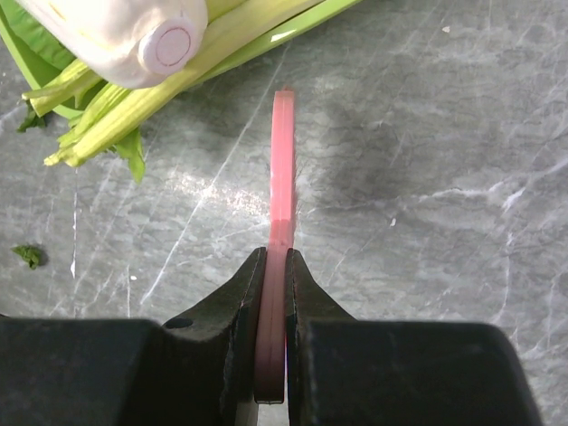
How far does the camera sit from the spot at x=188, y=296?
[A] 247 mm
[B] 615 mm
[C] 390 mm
C
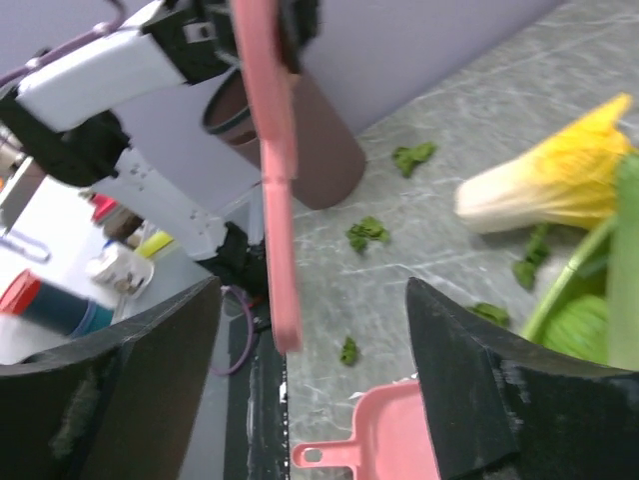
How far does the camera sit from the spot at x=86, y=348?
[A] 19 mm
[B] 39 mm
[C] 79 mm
C
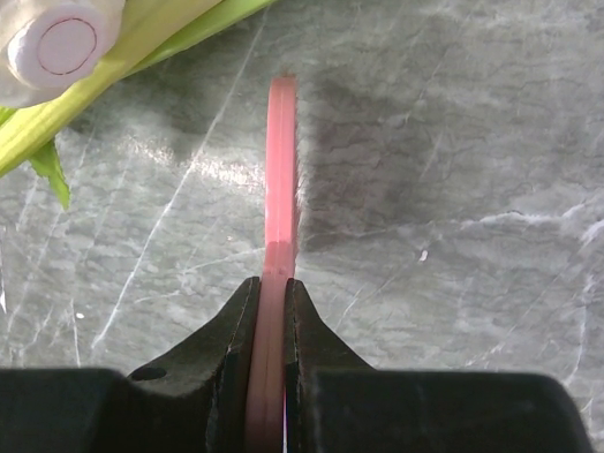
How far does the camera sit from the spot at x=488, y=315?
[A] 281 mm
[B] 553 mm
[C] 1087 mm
A
